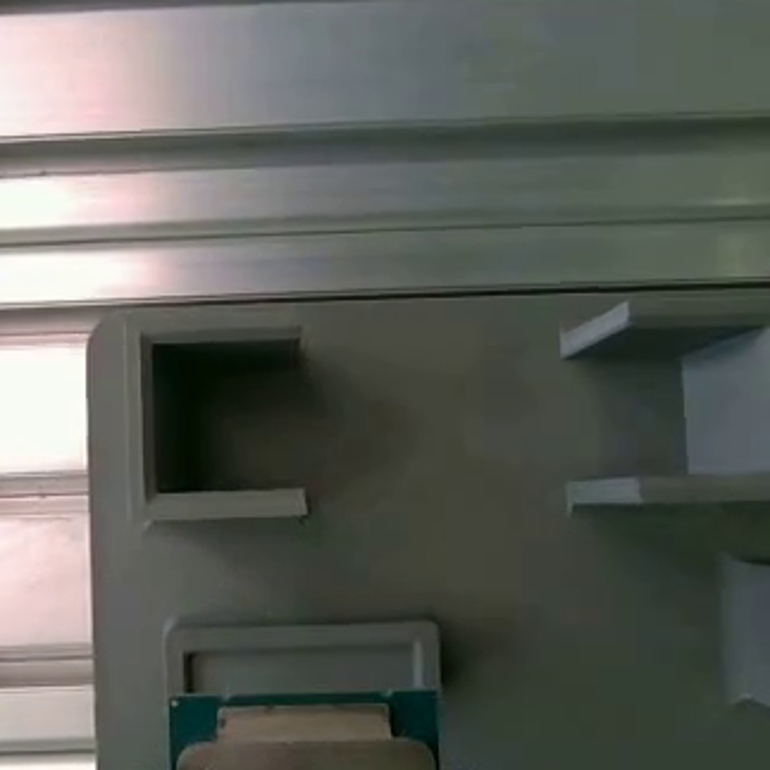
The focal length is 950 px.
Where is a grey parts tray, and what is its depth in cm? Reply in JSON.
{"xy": [432, 423], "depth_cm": 21.4}
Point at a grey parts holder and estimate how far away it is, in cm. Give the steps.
Location: (723, 377)
Opposite edges: (682, 304), (690, 501)
Size in pixels = √((690 - 682)² + (501 - 304)²) = 197 px
Real size ≈ 3.7 cm
Depth = focal length · real size / size in pixels = 950 · 3.7 / 197 = 17.8 cm
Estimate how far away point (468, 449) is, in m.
0.213
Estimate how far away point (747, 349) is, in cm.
18.5
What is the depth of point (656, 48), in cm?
22.3
